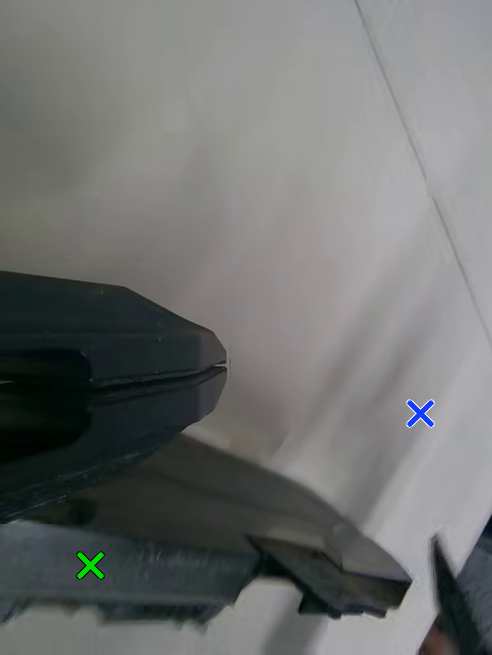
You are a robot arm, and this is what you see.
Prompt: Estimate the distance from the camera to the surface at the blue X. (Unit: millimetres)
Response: 354

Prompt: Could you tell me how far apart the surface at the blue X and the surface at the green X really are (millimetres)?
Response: 330

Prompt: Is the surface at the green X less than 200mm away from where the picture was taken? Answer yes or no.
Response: yes

